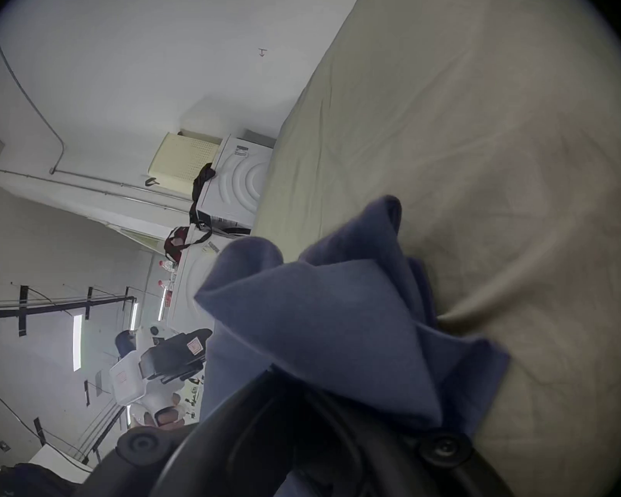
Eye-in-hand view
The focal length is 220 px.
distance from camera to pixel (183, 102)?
107.7 centimeters
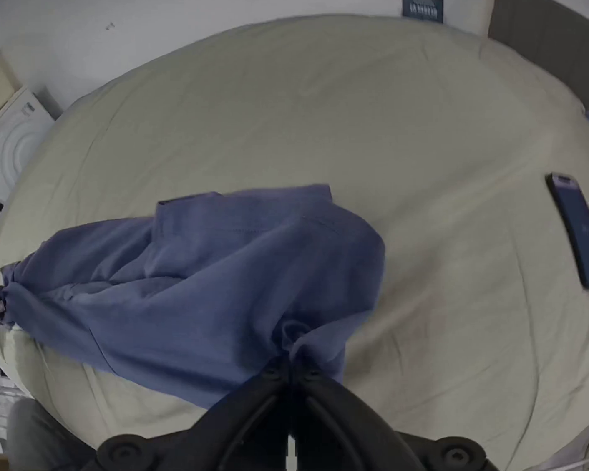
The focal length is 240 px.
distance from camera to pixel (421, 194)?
18.8 centimeters
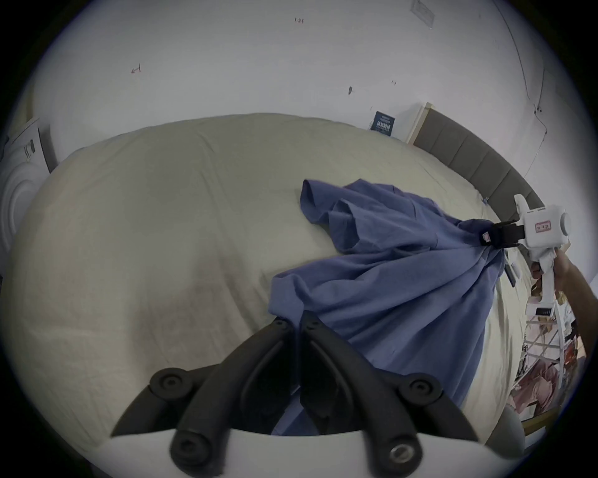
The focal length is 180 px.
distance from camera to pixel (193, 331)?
11.8 centimeters
